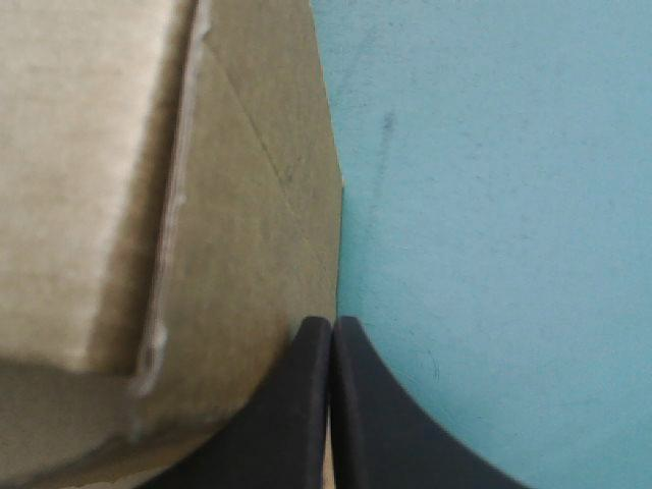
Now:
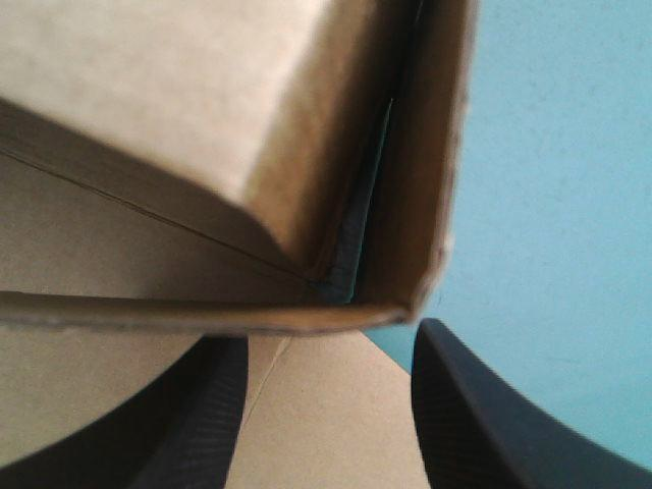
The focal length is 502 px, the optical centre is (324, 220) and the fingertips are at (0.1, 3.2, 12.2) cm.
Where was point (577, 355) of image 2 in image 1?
[595, 393]
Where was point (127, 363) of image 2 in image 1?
out of view
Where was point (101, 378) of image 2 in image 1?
out of view
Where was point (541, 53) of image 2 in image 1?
[466, 104]
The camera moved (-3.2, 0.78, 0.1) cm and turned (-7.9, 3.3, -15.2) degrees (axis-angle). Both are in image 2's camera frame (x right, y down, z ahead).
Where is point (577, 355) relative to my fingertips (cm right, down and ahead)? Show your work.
In image 1: (595, 393)
Lens distortion: small
Without the rotation = (595, 393) rotated by (7.9, -3.3, 15.2) degrees = (506, 372)
Parallax in x = 506 - 577 = -71 px
Pixels from centre = 506 - 324 = 182 px
Depth = (focal length · move right - pixels from centre · move ahead) / parallax = (502 · (-3.2) - 182 · 0.1) / (-71) = (-1606.4 - 18.2) / (-71) = -1624.6 / (-71) = 22.9 cm
Right of the camera ≈ 11.4 cm
Down from the camera ≈ 6.1 cm
From the fingertips = (right, down, depth) - fingertips = (11.4, 6.1, 22.9) - (0.1, 3.2, 12.2) = (11.3, 2.9, 10.7) cm
Between the fingers? no
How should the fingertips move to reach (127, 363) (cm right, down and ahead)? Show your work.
In image 1: out of view, so can't triangulate
Depth ≈ 22.5 cm
Right of the camera ≈ -8.7 cm
Down from the camera ≈ 6.3 cm
From the fingertips = (right, down, depth) - fingertips = (-8.7, 6.3, 22.5) - (0.1, 3.2, 12.2) = (-8.8, 3.1, 10.3) cm
Between the fingers? no
